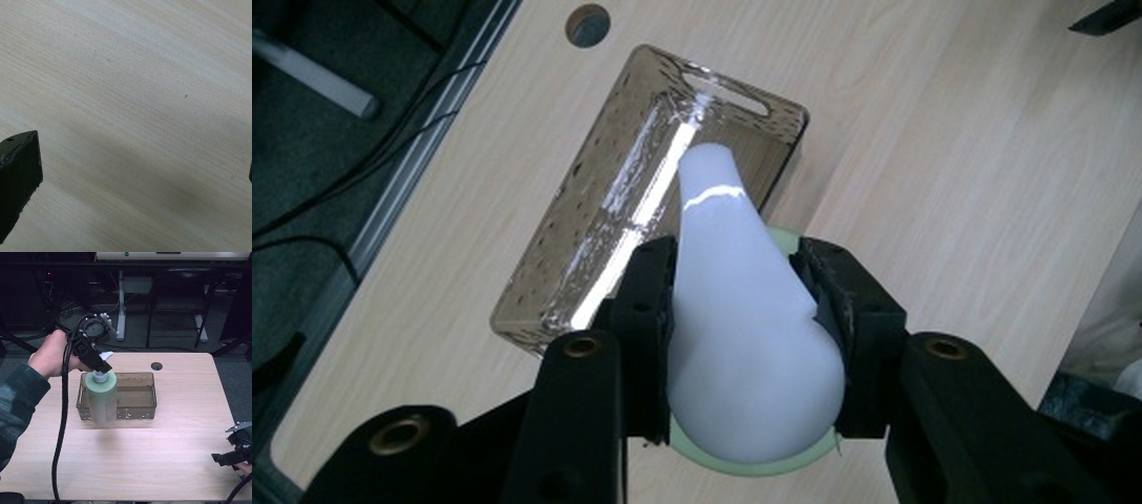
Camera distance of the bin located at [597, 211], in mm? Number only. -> 437
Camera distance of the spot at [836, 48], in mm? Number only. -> 420
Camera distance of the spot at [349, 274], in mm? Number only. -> 1187
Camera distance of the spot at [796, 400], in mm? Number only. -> 77
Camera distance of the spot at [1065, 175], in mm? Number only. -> 375
